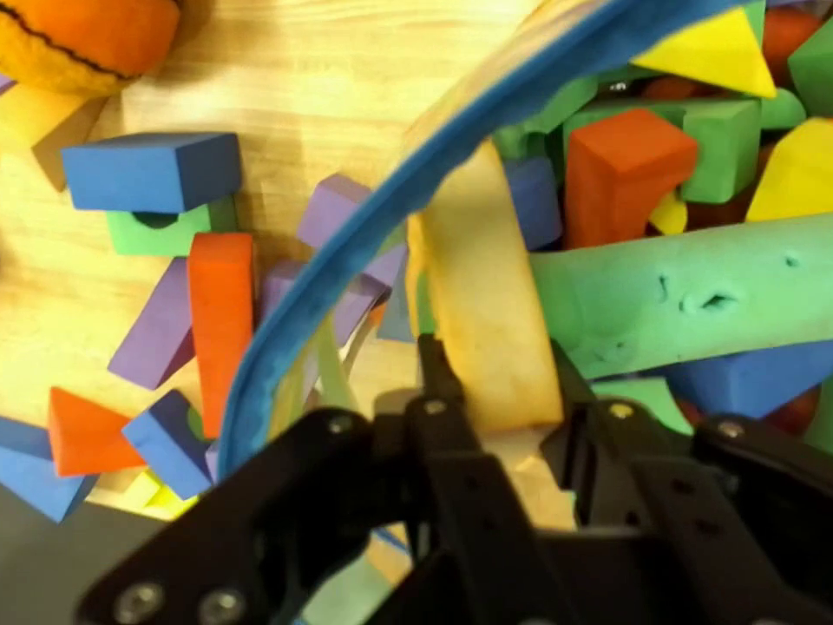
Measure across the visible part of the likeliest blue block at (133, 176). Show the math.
Actual size ≈ 10.2 cm
Edges: (65, 180), (241, 170)
Size in the image = √((241 − 65)² + (180 − 170)²) = 176 px
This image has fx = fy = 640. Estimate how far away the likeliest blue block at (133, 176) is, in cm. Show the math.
Depth = focal length × actual size ÷ size in the image = 640 × 10.2 ÷ 176 = 37.1 cm
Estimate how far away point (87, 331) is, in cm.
50.1
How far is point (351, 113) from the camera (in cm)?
38.3
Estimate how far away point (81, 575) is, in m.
2.113
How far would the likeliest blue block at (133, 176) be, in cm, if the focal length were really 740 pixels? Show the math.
Depth = focal length × actual size ÷ size in the image = 740 × 10.2 ÷ 176 = 42.9 cm
